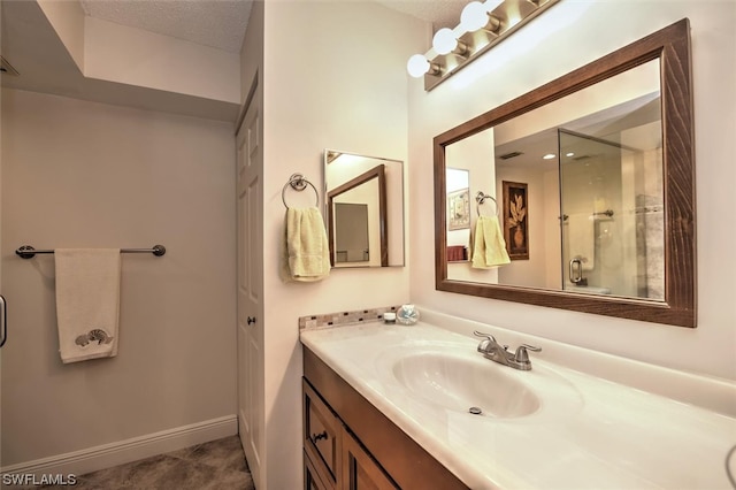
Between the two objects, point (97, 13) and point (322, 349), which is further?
point (97, 13)

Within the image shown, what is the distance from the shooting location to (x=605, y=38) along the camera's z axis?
2.69 ft

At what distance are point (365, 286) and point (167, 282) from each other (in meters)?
1.31

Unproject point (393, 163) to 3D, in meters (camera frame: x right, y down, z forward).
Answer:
(0.13, -0.41, 1.53)

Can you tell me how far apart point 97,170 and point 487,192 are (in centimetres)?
209

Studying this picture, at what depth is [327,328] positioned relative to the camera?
1316 millimetres

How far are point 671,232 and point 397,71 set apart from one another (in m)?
1.32

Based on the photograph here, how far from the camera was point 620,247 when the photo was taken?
800 millimetres

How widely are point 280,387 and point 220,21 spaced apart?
5.92ft

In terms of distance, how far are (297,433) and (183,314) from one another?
1137mm

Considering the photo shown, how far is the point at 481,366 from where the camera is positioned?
0.94 m

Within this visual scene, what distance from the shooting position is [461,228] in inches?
50.1

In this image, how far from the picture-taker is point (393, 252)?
59.7 inches

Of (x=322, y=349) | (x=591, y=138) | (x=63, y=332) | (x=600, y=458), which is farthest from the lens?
(x=63, y=332)

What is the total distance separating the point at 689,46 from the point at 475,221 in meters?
0.70

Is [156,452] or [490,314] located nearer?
[490,314]

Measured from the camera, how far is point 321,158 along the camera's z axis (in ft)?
4.43

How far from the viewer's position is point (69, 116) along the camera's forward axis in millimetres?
1682

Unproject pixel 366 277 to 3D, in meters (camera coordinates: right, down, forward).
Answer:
(-0.01, 0.16, 1.45)

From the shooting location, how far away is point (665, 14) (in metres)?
0.71

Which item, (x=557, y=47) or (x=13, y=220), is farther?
(x=13, y=220)

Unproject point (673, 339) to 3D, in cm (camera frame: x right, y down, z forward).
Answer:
(69, 22, 69)

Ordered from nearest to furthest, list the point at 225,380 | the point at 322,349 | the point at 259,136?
1. the point at 322,349
2. the point at 259,136
3. the point at 225,380
